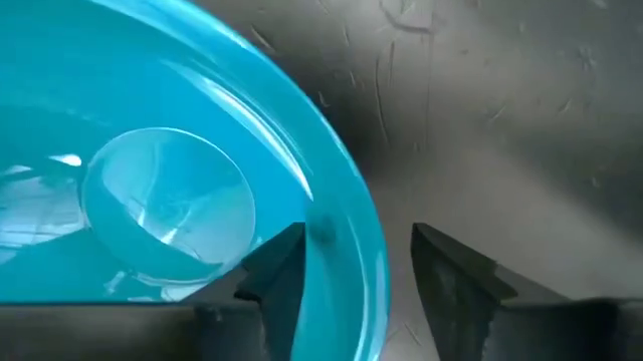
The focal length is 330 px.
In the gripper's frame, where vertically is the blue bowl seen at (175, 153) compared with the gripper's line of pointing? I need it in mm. Up by 23 mm.
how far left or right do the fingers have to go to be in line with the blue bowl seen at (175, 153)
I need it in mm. Left by 65 mm.
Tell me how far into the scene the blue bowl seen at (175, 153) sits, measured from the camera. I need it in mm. 120 mm.
